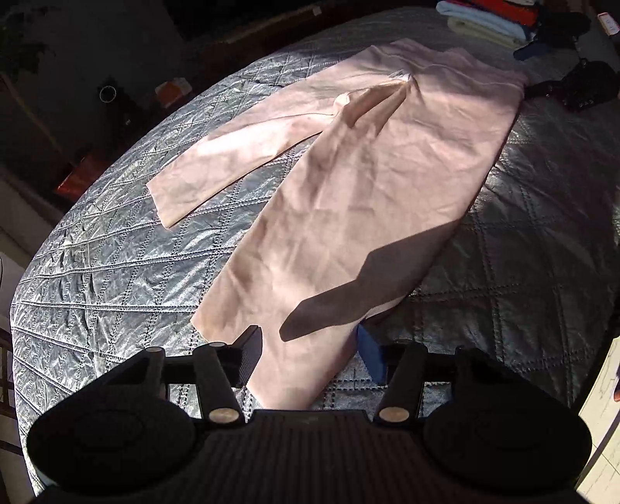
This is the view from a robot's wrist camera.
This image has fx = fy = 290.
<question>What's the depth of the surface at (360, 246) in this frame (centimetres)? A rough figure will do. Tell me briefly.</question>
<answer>Somewhere near 20 centimetres.</answer>
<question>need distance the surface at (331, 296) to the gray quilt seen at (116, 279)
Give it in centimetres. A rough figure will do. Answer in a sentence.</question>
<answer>It comes to 23 centimetres.</answer>
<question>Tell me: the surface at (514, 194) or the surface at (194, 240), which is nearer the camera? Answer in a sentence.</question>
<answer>That's the surface at (514, 194).</answer>
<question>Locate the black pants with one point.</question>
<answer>I'd need a view that shows the black pants, and this one doesn't.</answer>
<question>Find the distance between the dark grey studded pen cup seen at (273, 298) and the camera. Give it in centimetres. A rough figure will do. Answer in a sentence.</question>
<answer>There isn't a dark grey studded pen cup in this view.</answer>
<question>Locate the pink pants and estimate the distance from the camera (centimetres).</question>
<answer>(360, 202), 21 centimetres</answer>
